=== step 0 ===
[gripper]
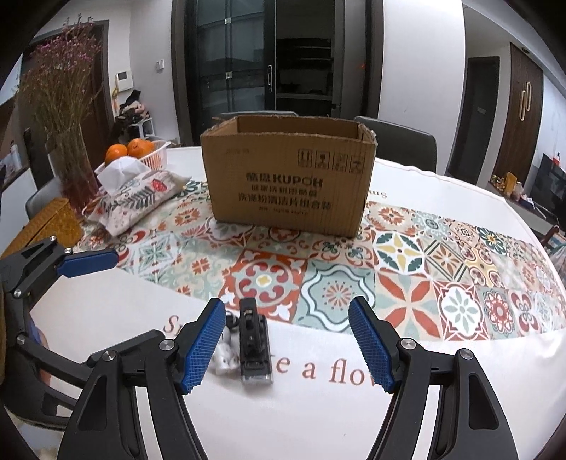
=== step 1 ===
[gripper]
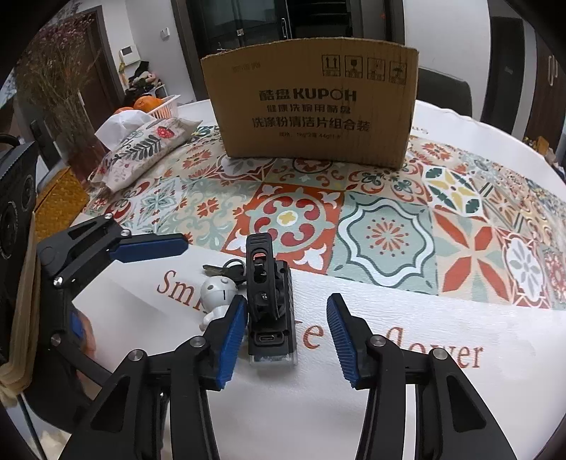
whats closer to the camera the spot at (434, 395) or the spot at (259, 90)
The spot at (434, 395)
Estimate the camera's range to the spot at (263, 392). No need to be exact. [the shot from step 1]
About 11cm
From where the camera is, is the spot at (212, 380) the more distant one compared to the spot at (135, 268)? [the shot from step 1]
No
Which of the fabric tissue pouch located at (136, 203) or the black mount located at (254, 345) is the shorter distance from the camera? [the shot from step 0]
The black mount
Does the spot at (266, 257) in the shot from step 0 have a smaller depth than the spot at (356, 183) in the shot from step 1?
No
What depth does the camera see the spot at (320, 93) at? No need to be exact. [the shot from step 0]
About 268cm
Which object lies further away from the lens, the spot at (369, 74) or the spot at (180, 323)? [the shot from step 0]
The spot at (369, 74)
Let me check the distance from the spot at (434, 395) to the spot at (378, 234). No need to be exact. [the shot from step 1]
About 14cm
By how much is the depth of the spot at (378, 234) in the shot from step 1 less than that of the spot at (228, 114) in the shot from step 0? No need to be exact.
56cm
